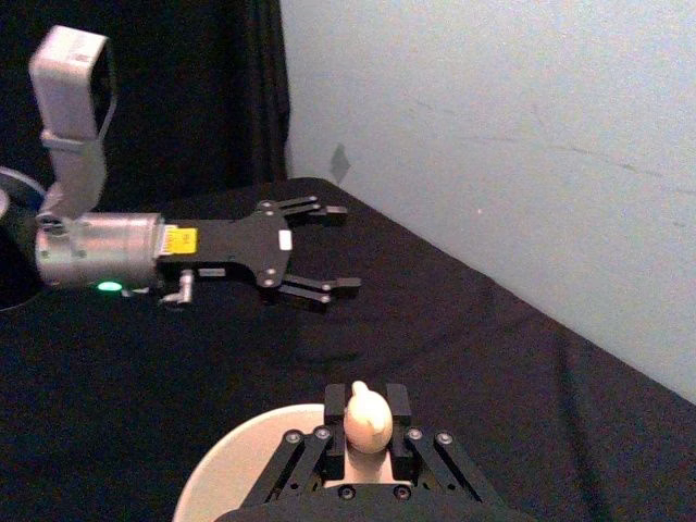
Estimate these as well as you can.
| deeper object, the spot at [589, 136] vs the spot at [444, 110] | The spot at [444, 110]. |
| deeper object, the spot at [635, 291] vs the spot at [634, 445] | The spot at [635, 291]. |
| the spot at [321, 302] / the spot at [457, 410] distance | 15.2 centimetres. |
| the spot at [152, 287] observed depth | 31.7 centimetres. |
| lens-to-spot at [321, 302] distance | 30.9 centimetres. |
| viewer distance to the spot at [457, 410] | 35.5 centimetres. |
